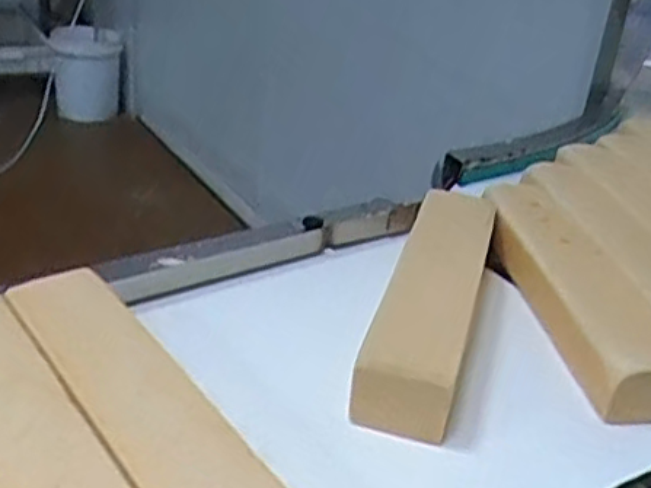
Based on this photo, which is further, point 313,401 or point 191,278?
point 191,278

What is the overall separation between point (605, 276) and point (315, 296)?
281 mm

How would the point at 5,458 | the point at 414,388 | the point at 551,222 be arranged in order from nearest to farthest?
1. the point at 5,458
2. the point at 414,388
3. the point at 551,222

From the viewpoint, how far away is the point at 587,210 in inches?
35.91

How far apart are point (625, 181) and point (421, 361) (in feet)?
1.61

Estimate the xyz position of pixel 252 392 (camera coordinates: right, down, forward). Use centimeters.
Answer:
(-5.8, 11.8, 64.8)

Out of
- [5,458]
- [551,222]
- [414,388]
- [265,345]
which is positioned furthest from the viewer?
[551,222]

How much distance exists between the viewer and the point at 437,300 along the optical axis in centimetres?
72.4

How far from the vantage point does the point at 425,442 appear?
62.7cm

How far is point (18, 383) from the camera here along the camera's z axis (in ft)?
1.83

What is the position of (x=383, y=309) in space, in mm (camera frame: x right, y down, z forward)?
(48, 54, 668)

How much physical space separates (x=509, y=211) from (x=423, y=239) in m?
0.13

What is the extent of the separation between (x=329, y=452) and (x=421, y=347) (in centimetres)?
10.8

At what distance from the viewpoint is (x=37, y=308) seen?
2.089 feet

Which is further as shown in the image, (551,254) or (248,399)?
(551,254)

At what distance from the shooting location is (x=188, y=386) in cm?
57.2

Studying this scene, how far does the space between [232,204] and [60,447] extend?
2.47m

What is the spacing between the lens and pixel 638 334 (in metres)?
0.71

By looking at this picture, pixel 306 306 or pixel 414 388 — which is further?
pixel 306 306

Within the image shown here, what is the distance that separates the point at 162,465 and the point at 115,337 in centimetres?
13.4

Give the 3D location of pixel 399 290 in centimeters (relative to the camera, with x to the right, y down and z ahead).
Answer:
(6.5, 4.1, 70.7)

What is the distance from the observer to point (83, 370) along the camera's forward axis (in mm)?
573

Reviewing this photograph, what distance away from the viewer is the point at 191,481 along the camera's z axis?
49.9 cm
